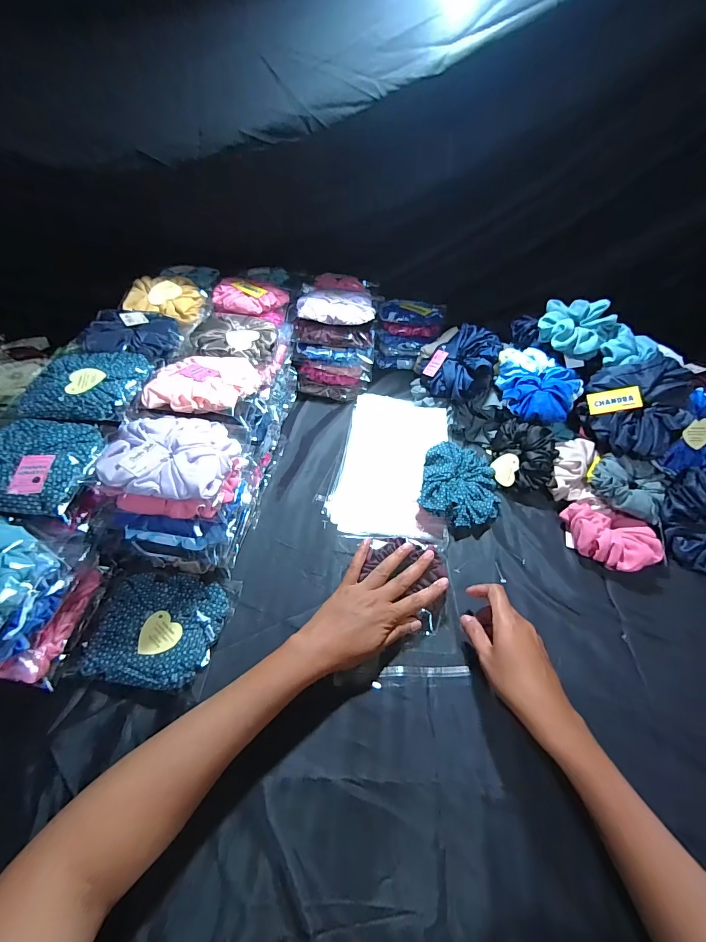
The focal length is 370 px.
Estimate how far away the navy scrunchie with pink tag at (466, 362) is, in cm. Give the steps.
Endpoints: (487, 329), (436, 398)
Physical span: about 14.1 cm
Span in the image = sqrt((487 - 436)^2 + (398 - 329)^2) = 86 px
Depth = focal length * physical span / span in the image = 370 * 14.1 / 86 = 60.7 cm
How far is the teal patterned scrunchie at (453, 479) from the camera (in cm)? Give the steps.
Endpoints: (456, 443), (456, 529)
Physical span: about 12.6 cm
Span in the image = 529 - 443 = 86 px
Depth = focal length * physical span / span in the image = 370 * 12.6 / 86 = 54.2 cm
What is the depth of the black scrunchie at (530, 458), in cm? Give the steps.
Endpoints: (523, 422), (523, 491)
Physical span: about 10.3 cm
Span in the image = 491 - 422 = 69 px
Depth = focal length * physical span / span in the image = 370 * 10.3 / 69 = 55.2 cm
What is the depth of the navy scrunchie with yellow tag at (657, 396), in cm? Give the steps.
Endpoints: (585, 389), (693, 389)
Physical span: about 15.0 cm
Span in the image = 693 - 585 = 108 px
Depth = focal length * physical span / span in the image = 370 * 15.0 / 108 = 51.4 cm
